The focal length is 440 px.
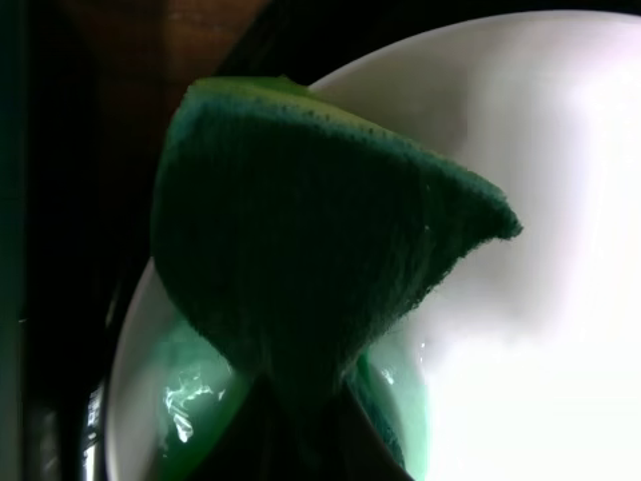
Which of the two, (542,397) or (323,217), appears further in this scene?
(542,397)

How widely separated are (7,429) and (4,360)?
0.02 m

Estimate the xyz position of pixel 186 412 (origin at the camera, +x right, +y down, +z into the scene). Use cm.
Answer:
(-3.0, 3.8, 9.6)

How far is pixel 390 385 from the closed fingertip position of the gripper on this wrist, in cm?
2.6

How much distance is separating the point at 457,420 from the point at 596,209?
6.2 centimetres

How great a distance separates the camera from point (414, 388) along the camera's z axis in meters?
0.11

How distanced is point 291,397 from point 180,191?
43mm

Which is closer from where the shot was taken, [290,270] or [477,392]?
[290,270]

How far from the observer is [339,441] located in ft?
0.21

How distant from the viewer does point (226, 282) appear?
8.1 cm

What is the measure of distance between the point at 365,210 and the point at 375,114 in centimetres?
2.4

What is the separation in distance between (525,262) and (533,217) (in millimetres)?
11

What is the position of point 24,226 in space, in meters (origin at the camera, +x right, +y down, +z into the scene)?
(-0.068, -0.003, 0.096)

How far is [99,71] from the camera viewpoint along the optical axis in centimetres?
9.2

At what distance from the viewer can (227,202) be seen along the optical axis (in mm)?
78

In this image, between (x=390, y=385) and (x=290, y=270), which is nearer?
(x=290, y=270)

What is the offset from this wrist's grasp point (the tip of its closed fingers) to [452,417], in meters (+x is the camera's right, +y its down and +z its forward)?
(0.039, 0.012, 0.018)

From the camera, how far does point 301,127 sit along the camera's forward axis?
0.248ft

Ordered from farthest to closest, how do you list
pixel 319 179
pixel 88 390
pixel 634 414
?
1. pixel 634 414
2. pixel 88 390
3. pixel 319 179

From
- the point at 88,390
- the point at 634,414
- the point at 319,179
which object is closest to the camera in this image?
the point at 319,179

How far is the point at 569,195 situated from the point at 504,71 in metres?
0.03

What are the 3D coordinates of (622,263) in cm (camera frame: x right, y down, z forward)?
(7.4, 0.6, 10.9)

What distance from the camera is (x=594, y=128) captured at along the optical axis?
0.324 feet

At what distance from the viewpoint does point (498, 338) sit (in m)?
0.11

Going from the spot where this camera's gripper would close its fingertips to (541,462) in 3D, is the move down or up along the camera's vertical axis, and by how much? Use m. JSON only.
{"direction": "down", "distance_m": 0.026}

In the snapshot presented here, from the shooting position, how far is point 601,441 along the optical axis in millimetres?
119

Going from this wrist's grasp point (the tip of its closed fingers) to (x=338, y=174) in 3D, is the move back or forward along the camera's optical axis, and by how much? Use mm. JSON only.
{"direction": "back", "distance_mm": 18}
